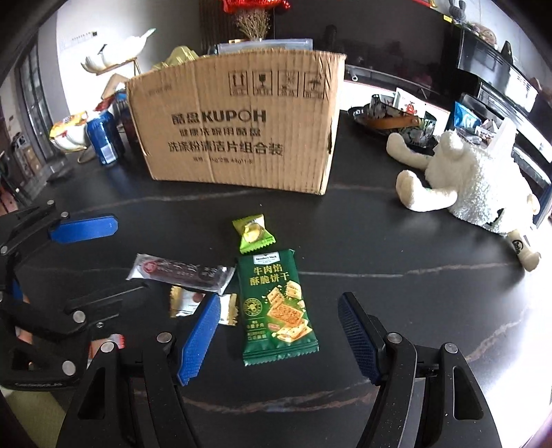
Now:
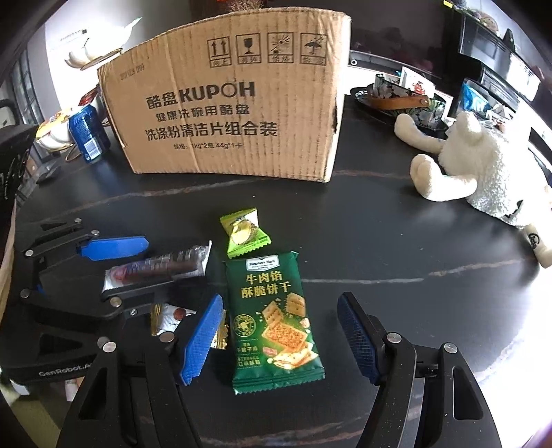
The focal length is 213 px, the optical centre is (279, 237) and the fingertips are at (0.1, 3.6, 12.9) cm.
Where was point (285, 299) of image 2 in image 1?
[285, 285]
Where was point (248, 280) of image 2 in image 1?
[255, 271]
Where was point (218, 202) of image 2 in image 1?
[230, 208]
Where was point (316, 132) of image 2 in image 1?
[314, 153]
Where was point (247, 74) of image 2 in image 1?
[261, 103]
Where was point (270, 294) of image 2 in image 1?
[273, 282]
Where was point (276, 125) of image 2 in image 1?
[282, 147]
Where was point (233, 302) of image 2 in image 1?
[243, 288]
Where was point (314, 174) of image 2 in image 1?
[312, 187]
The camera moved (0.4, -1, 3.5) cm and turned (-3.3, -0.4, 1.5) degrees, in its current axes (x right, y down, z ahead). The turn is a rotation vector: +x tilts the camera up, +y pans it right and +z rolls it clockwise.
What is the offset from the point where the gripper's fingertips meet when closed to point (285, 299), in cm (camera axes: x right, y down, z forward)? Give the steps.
Match in image 1: (285, 285)
Lens distortion: small
Without the rotation = (285, 285) rotated by (3.3, 0.4, -1.5) degrees = (287, 272)
Parallax in y = 272 - 299 = -27 px
Pixels from centre = 272 - 237 = 35 px
Depth = (focal length × move down - pixels from centre × move ahead) / parallax = (213 × (-1) - 35 × 3.5) / (-27) = (-213 - 122.5) / (-27) = -335.5 / (-27) = 12.4 cm
Right of the camera = (x - centre x) × depth / focal length = (285 - 279) × 12.4 / 213 = 0.3 cm
Down from the camera = (y - centre y) × depth / focal length = (299 - 237) × 12.4 / 213 = 3.6 cm
Offset = (right, down, depth) - fingertips = (0.3, 3.6, 12.4) - (0.1, 3.6, 12.9) = (0.2, 0.0, -0.5) cm
Between the fingers? yes
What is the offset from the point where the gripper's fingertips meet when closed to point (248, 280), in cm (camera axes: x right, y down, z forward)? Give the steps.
Match in image 1: (255, 271)
Lens distortion: small
Without the rotation = (255, 271) rotated by (3.3, 0.4, -1.5) degrees = (257, 259)
Parallax in y = 259 - 280 = -21 px
Pixels from centre = 259 - 237 = 22 px
Depth = (focal length × move down - pixels from centre × move ahead) / parallax = (213 × (-1) - 22 × 3.5) / (-21) = (-213 - 77) / (-21) = -290 / (-21) = 13.8 cm
Right of the camera = (x - centre x) × depth / focal length = (248 - 279) × 13.8 / 213 = -2.0 cm
Down from the camera = (y - centre y) × depth / focal length = (280 - 237) × 13.8 / 213 = 2.8 cm
Offset = (right, down, depth) - fingertips = (-2.0, 2.8, 13.8) - (0.1, 3.6, 12.9) = (-2.1, -0.8, 0.9) cm
Between the fingers? maybe
